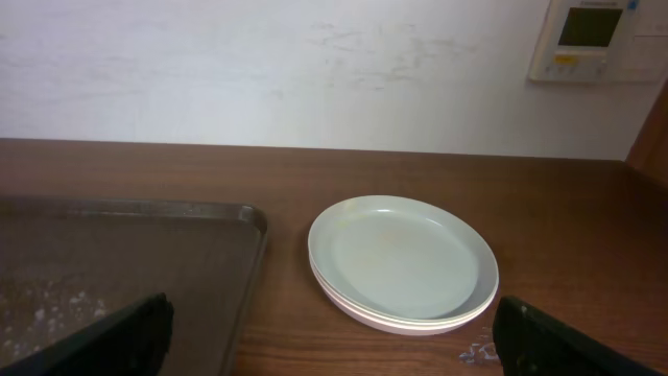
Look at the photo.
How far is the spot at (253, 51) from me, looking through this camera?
54.3 centimetres.
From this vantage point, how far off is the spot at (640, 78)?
55.3 centimetres.
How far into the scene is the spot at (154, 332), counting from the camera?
8.7 centimetres.
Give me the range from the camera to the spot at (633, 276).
36.0 centimetres.
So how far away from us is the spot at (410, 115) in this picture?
59.6 centimetres.
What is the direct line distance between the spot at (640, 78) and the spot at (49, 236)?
87.7 centimetres.
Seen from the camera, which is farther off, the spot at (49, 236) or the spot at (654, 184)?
The spot at (654, 184).
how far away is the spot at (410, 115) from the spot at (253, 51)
28.6 centimetres.
